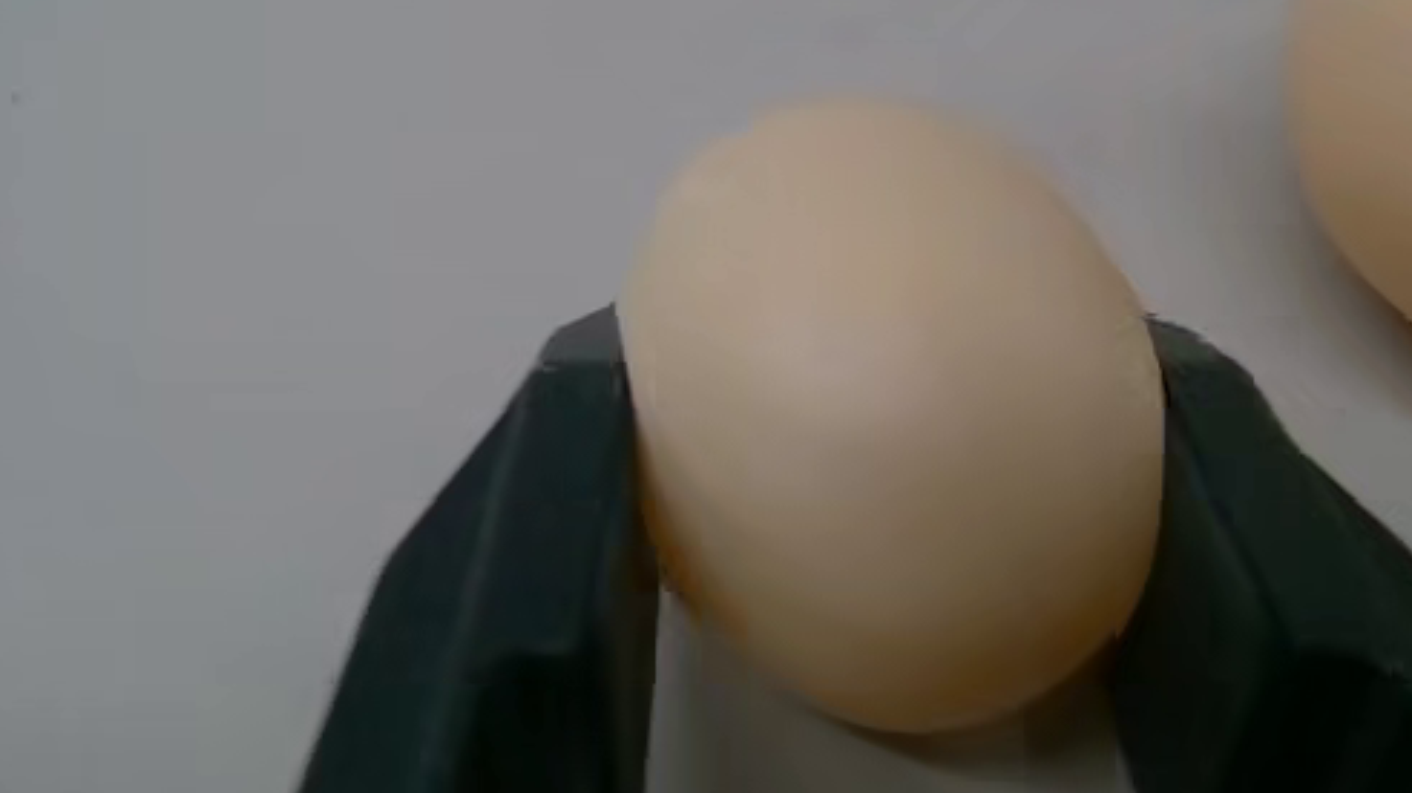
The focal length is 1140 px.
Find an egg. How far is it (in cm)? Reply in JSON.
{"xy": [892, 363], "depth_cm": 6.6}
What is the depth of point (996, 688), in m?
0.071
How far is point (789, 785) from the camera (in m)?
0.081
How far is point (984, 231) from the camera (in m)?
0.072
